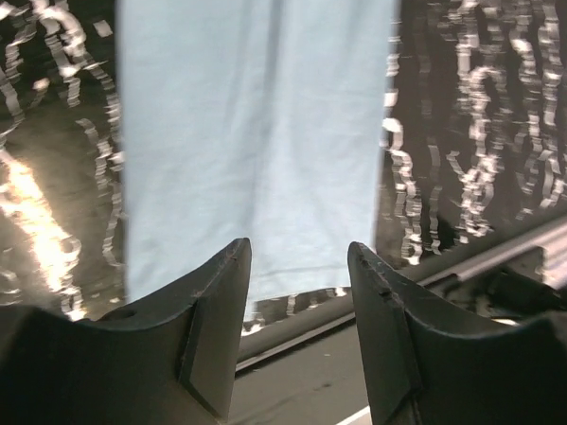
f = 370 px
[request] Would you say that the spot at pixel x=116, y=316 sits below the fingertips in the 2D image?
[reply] yes
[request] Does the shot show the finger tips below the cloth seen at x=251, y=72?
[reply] yes
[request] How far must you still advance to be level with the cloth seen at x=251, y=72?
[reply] 0.205 meters
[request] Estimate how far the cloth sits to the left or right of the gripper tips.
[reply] 0.045 meters to the left
